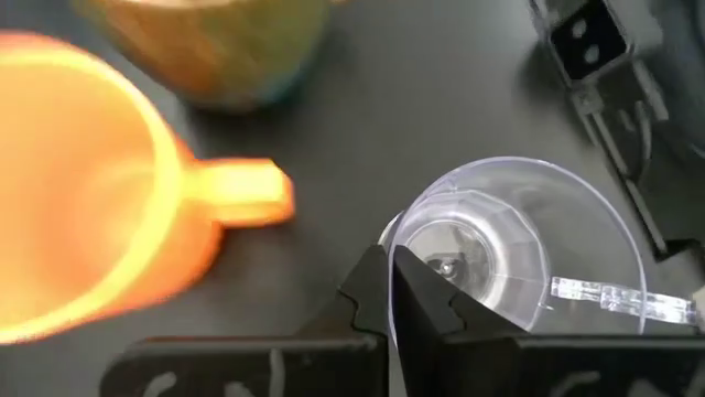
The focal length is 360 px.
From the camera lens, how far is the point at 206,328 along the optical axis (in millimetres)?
178

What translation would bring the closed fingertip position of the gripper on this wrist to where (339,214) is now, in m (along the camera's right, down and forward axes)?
(-0.019, -0.012, 0.088)

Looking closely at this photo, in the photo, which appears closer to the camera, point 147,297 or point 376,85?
point 147,297

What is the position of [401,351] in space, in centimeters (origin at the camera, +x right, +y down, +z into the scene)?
(1.1, 3.6, 8.6)

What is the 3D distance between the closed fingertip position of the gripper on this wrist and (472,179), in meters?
0.055

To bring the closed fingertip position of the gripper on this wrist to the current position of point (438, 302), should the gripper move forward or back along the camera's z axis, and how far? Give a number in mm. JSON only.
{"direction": "back", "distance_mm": 41}

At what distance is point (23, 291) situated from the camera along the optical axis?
12.6 cm

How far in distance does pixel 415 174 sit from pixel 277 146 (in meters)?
0.081

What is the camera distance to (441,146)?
0.702 ft

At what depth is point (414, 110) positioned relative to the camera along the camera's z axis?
8.47 inches

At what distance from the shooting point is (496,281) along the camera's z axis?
15.8 centimetres

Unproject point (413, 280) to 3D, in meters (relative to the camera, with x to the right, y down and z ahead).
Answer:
(0.013, 0.017, 0.079)

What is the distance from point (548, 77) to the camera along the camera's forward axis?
0.765 ft

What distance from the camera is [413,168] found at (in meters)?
0.209

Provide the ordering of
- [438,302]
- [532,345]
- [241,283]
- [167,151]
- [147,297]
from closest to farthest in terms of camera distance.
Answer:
[532,345] < [438,302] < [167,151] < [147,297] < [241,283]

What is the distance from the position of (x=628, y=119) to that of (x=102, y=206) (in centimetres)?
30.6

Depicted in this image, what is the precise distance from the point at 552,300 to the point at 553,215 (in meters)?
0.034

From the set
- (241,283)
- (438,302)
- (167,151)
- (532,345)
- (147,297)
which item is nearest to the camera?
(532,345)

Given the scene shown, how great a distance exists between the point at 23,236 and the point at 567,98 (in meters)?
0.299

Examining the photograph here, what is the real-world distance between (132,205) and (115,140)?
4.0 cm

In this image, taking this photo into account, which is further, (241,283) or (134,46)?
(241,283)

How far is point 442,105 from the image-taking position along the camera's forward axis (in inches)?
8.60

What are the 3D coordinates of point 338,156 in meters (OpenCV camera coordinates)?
(-0.010, -0.026, 0.203)

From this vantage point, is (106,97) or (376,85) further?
(376,85)

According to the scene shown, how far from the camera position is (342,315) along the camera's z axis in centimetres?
6.3

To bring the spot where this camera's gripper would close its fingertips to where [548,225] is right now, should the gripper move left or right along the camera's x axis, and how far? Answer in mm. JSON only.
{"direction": "right", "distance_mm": 68}

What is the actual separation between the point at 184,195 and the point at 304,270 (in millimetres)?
91
